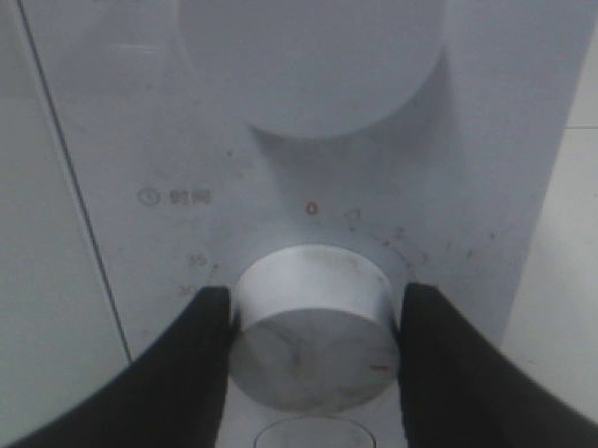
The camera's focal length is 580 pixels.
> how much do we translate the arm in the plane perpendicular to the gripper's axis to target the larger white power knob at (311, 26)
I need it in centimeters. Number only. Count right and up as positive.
[-0.1, 6.3]
